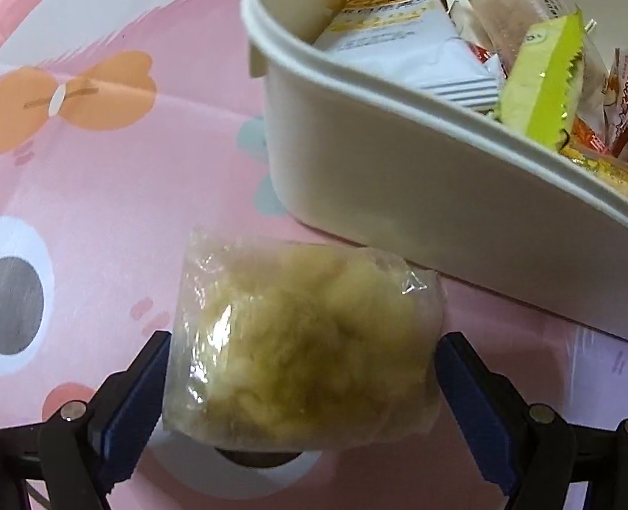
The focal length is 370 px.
- What depth would a depth sensor at the camera report for the white bin at pixel (425, 205)?
1. 8.6cm
2. 4.0cm
- 1.
- What is the depth value of the spot at pixel (368, 139)?
1. 13.9cm
2. 9.6cm
3. 6.6cm
4. 20.1cm
- 3.
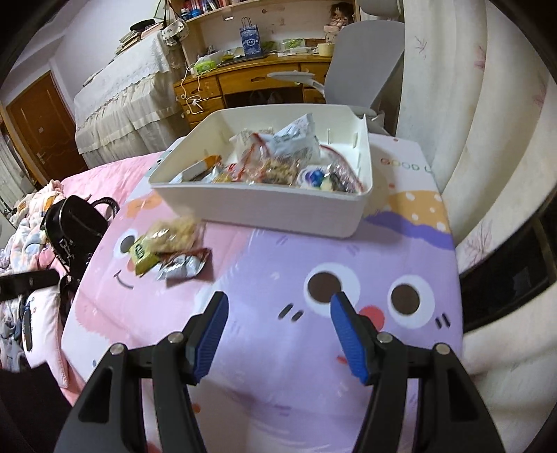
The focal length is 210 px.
- What depth would a depth sensor at the camera report for the blue-white pouch at pixel (296, 143)?
1. 18.6cm
2. 29.5cm
- 2.
- What is the depth value of the spot at pixel (192, 204)?
1. 11.7cm
2. 18.4cm
3. 28.8cm
4. 7.5cm
- 3.
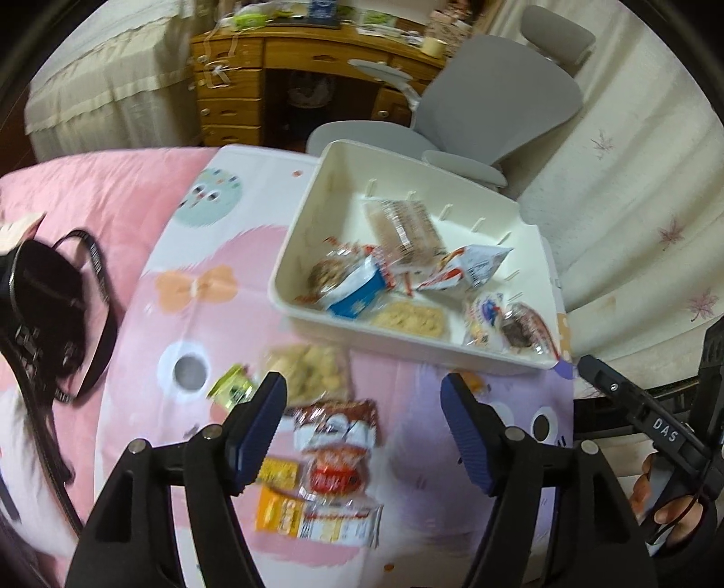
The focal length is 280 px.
- What depth would a depth sensor at the camera report for the blue packet at pixel (358, 294)?
1. 16.9cm
2. 82.5cm
3. 28.7cm
4. 48.6cm
- 3.
- What is the depth value of the white bin at pixel (311, 194)?
1. 28.5cm
2. 66.6cm
3. 18.7cm
4. 43.6cm
- 1.
